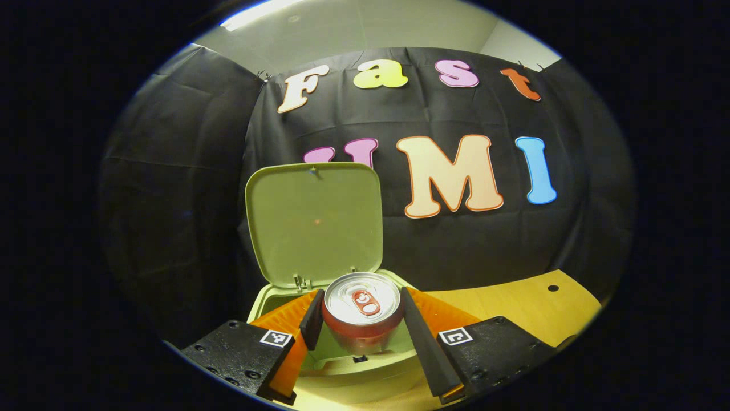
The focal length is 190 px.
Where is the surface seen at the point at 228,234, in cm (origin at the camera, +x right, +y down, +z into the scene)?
(-55.3, 11.9, 58.4)

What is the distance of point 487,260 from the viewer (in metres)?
0.52

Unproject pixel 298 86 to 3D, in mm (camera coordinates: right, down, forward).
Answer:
(-323, -677, 658)

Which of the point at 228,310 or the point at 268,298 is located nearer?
the point at 268,298

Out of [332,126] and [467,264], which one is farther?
[332,126]

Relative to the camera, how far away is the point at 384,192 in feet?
1.97

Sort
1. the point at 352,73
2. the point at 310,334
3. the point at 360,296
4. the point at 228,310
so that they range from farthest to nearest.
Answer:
the point at 352,73
the point at 228,310
the point at 360,296
the point at 310,334

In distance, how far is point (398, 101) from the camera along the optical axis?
22.30 inches

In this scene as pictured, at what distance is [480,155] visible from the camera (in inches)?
19.53

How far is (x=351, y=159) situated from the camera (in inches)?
24.24

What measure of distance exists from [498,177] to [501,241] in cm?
24.8

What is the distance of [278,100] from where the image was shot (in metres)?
0.68

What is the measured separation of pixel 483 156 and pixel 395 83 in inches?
18.51

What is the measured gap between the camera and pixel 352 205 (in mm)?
252

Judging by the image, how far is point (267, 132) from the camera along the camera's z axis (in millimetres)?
701

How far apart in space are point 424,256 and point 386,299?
520 mm

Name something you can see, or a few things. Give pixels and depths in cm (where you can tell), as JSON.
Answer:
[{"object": "pale green garbage bin", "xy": [365, 368]}, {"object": "red pop can", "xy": [361, 308], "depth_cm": 11.0}]

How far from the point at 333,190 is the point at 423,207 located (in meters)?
0.41
